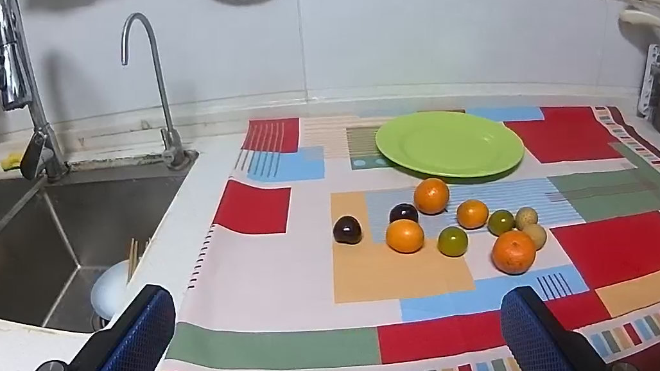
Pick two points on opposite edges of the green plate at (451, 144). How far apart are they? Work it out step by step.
Actual size ~ 21.6 cm
Edges: (376, 136), (523, 152)
Size in the image = sqrt((523 - 376)**2 + (152 - 136)**2) = 148 px
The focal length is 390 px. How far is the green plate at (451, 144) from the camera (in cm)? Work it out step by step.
Distance from the camera = focal length * actual size / size in the image = 390 * 21.6 / 148 = 56.9 cm
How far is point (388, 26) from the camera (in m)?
0.614
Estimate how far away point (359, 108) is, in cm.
66.6
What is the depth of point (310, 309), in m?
0.322
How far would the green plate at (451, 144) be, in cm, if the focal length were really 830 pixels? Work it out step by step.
Distance from the camera = focal length * actual size / size in the image = 830 * 21.6 / 148 = 121.1 cm
